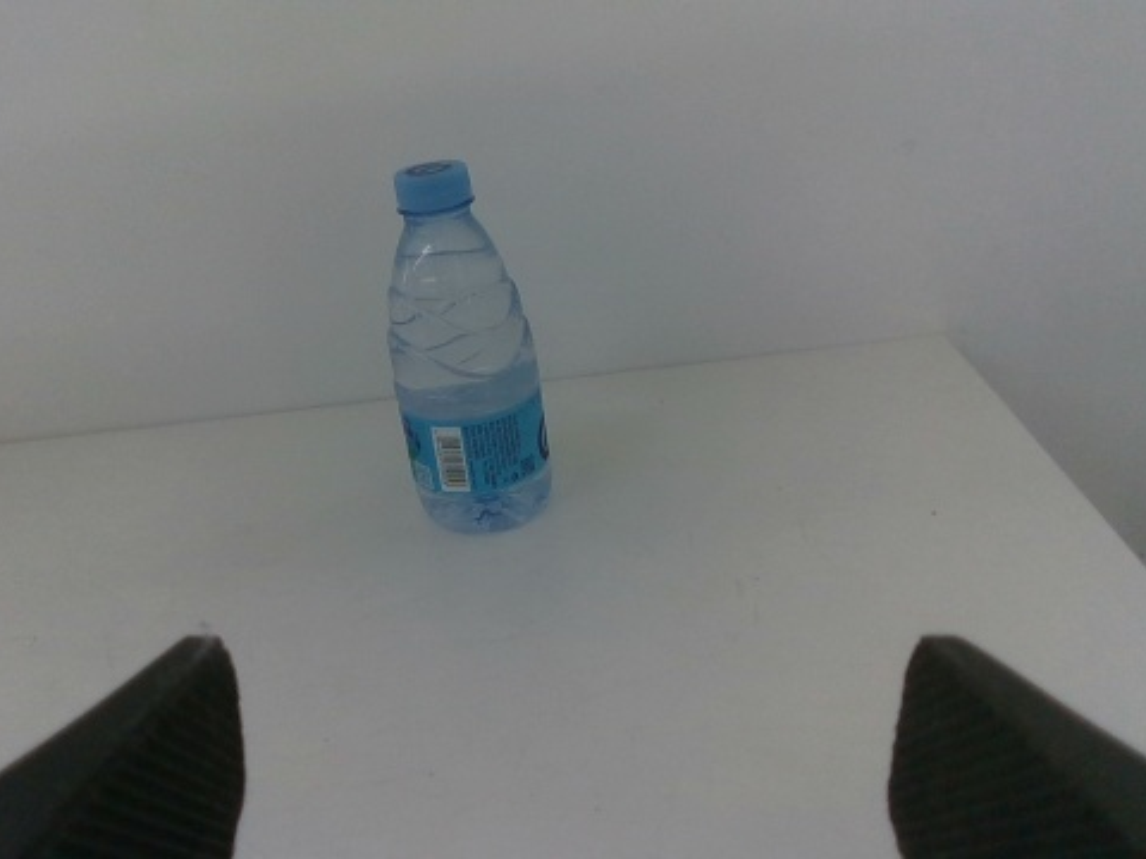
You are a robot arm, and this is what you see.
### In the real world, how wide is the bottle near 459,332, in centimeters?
About 6.1 centimeters.

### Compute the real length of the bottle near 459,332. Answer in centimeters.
About 16.4 centimeters.

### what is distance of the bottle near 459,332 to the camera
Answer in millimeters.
About 452 millimeters.

